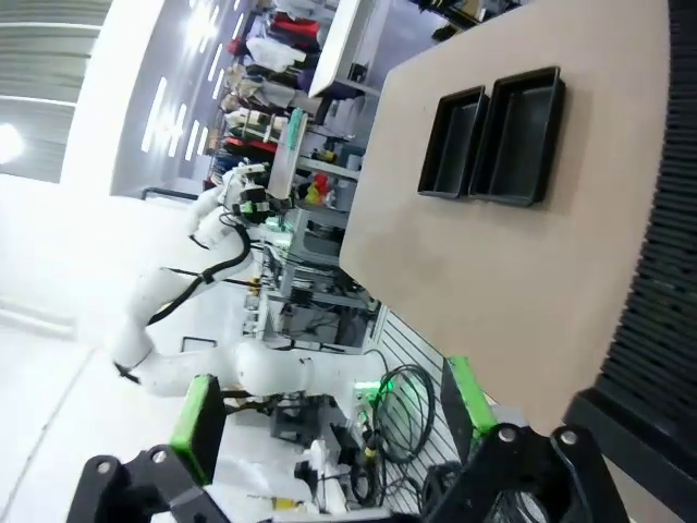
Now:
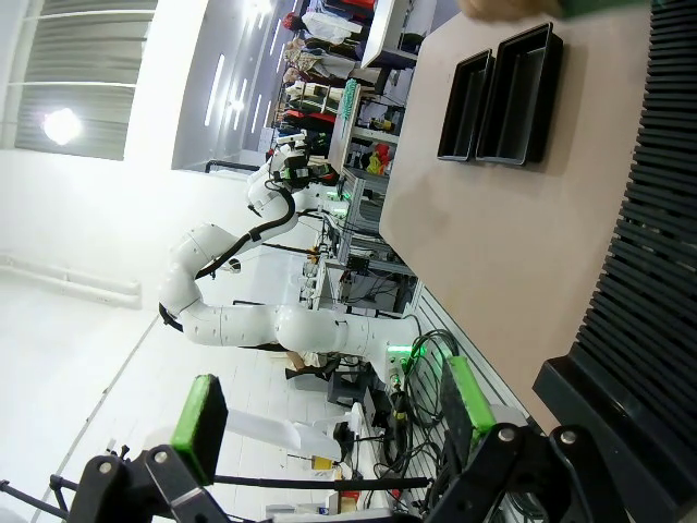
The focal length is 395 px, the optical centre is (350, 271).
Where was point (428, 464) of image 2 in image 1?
[406, 499]
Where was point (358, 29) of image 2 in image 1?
[302, 58]
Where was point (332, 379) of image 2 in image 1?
[275, 414]
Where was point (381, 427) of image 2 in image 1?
[348, 465]
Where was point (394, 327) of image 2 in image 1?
[359, 363]
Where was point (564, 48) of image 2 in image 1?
[567, 91]
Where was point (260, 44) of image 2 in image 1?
[200, 68]
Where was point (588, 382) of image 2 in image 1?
[620, 410]
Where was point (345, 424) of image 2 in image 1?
[306, 463]
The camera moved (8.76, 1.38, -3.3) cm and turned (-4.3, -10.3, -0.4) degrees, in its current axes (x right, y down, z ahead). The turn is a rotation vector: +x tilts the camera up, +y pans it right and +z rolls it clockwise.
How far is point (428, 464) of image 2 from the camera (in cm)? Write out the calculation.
Match in image 1: (406, 499)
Lens distortion: too large to triangulate
Depth ≈ 83.8 cm
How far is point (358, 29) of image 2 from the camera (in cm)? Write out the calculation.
Match in image 1: (302, 58)
Lens distortion: too large to triangulate
Depth ≈ 395.4 cm
